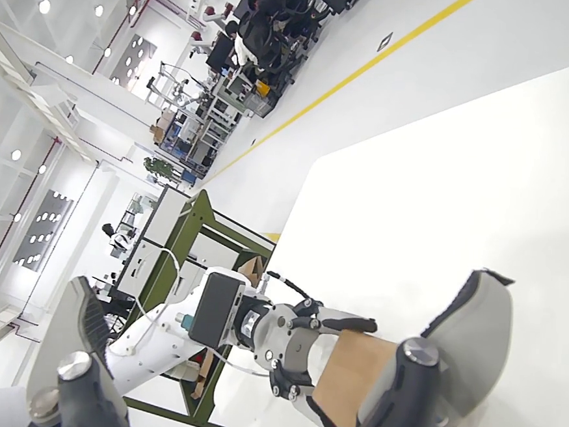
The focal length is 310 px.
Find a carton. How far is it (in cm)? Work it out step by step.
Location: (354, 370)
Edges: (329, 418), (371, 336)
Size in the image = sqrt((371 - 329)^2 + (418 - 336)^2) = 92 px
Actual size: about 7.8 cm
Depth = focal length * actual size / size in the image = 310 * 7.8 / 92 = 26.3 cm
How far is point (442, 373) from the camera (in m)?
0.08
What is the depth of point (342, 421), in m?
0.24
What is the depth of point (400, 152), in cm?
46.5
